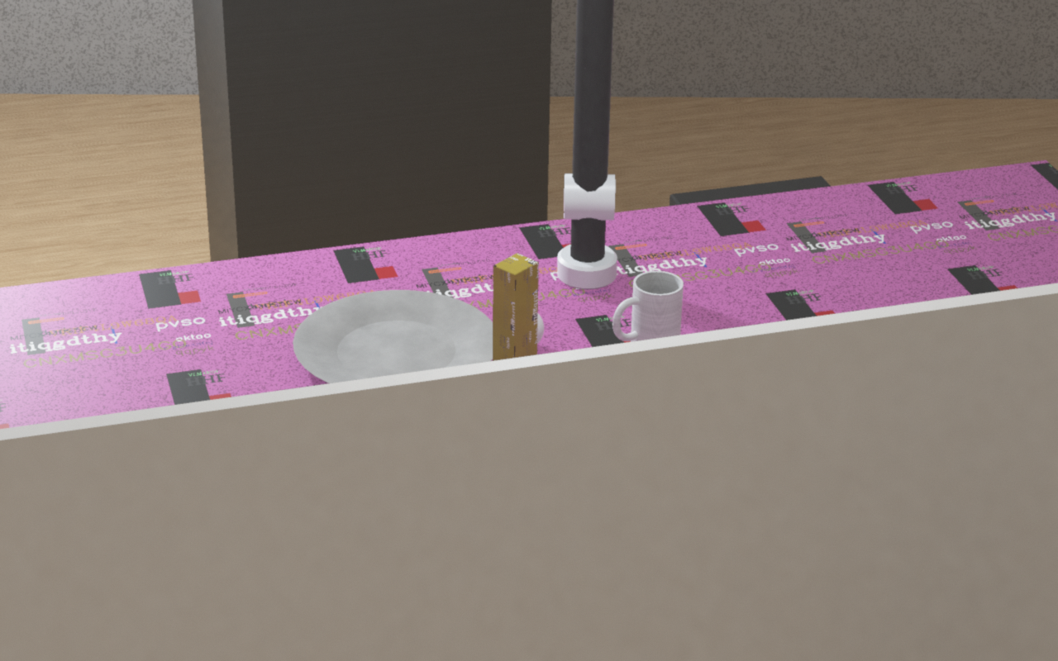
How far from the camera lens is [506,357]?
8.746 feet

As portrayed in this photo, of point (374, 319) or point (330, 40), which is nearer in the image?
point (374, 319)

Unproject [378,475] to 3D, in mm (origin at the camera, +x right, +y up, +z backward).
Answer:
(-153, -148, -2168)

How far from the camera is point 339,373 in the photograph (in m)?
2.72

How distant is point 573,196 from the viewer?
113.39 inches

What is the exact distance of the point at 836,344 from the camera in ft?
7.38

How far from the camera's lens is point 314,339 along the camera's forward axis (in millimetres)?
2790

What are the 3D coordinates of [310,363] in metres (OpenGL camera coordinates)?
(-0.280, -0.043, -2.729)

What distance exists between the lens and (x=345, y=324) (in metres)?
2.83

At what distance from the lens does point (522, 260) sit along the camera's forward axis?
262.8 centimetres

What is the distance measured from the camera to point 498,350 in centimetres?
267.2

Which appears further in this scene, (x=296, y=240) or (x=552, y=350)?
(x=296, y=240)

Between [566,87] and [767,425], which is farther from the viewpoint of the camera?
[566,87]

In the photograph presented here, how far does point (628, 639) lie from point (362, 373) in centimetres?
56.5

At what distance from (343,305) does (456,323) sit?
157mm

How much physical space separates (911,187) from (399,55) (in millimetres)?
1173

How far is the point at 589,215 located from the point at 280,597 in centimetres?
87.9
